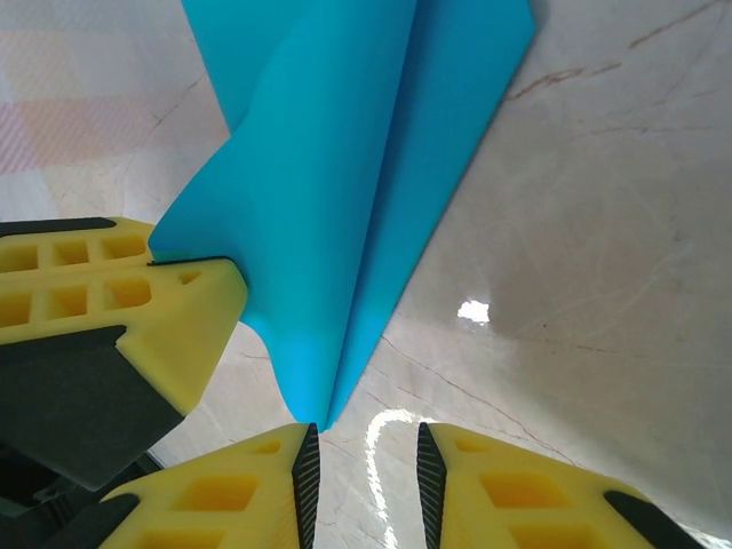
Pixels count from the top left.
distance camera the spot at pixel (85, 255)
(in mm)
118 millimetres

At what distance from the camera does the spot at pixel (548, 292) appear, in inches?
3.4 inches

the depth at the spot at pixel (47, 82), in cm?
25.1 centimetres

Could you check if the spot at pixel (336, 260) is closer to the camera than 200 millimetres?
yes

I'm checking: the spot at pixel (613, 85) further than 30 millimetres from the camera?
yes

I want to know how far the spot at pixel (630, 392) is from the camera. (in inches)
3.2 inches

